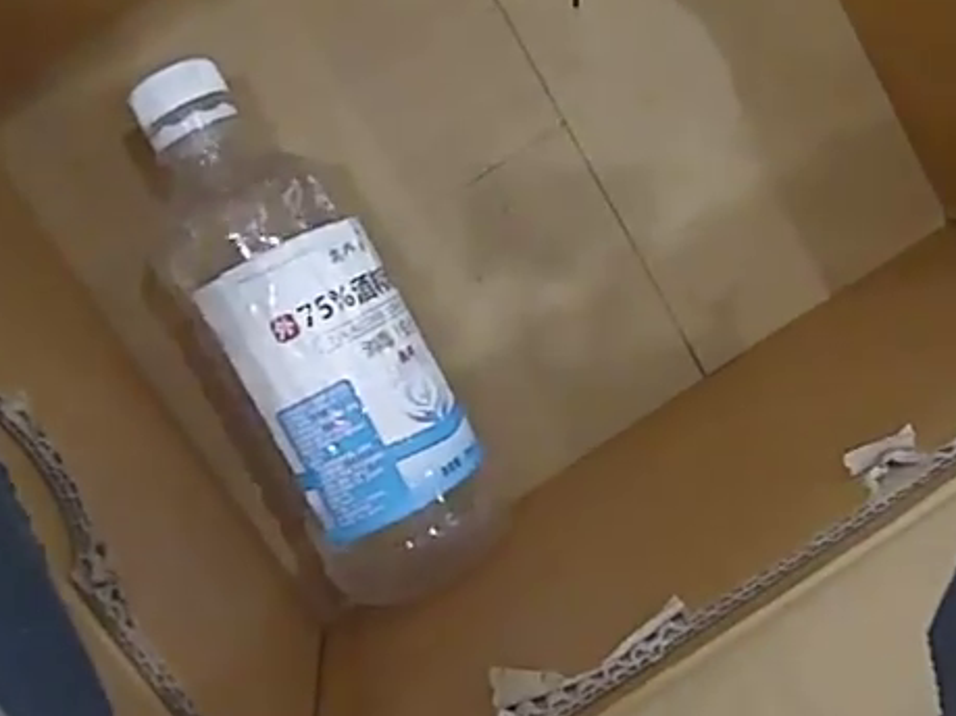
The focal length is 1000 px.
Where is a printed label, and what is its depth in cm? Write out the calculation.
Position in the image: (311, 321)
Endpoints: (270, 251), (417, 510)
Apparent span = sqrt((417 - 270)^2 + (510 - 251)^2) = 298 px
Physical span: about 9.0 cm
Distance = focal length * physical span / apparent span = 1000 * 9.0 / 298 = 30.2 cm
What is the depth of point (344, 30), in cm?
34.6
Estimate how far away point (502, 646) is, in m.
0.273
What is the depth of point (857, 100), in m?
0.373
